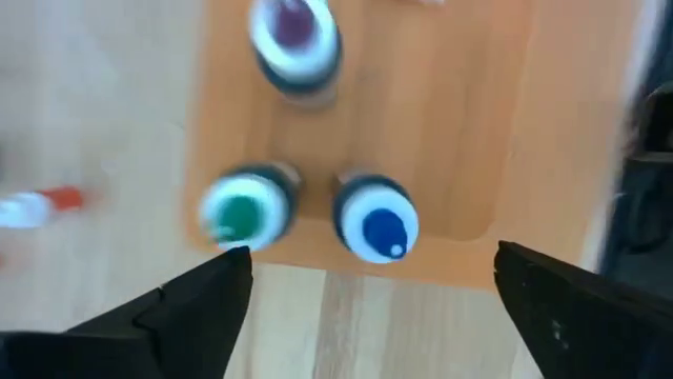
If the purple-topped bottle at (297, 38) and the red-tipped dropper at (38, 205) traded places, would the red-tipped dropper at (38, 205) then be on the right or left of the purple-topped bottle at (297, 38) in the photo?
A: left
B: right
B
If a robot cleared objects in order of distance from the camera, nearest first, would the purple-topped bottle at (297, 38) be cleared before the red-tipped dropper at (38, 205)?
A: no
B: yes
B
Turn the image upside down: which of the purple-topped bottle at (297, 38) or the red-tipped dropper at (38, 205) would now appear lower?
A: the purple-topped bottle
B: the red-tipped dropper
A
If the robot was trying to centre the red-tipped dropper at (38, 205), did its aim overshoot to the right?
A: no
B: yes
B
